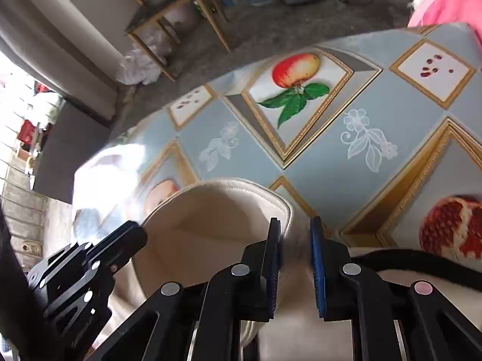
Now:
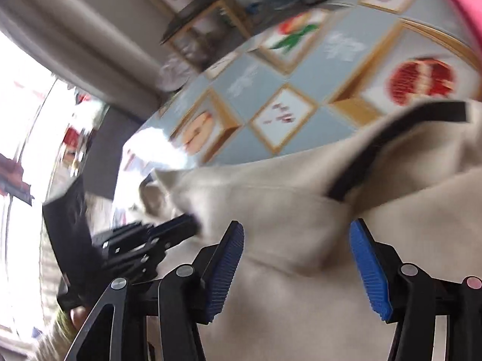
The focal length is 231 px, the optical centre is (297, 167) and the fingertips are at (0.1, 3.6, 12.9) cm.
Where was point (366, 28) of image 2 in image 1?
[401, 118]
